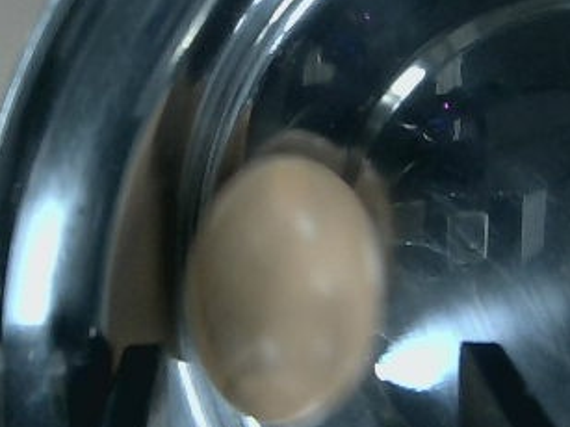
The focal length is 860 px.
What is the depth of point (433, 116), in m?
0.204
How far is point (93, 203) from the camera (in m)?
0.148
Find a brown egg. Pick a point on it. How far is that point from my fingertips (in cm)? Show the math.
Where the fingertips would meet: at (307, 395), depth ≈ 16.0 cm
Brown egg: at (283, 264), depth ≈ 17.9 cm
Ahead = object depth − fingertip depth = 17.9 − 16.0 = 1.9 cm
Right of the fingertips ≈ -0.4 cm
Down from the fingertips ≈ -2.0 cm
Straight-line distance = √(ahead² + right² + down²) = √(1.9² + (-0.4)² + (-2.0)²) = 2.8 cm
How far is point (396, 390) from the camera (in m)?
0.208
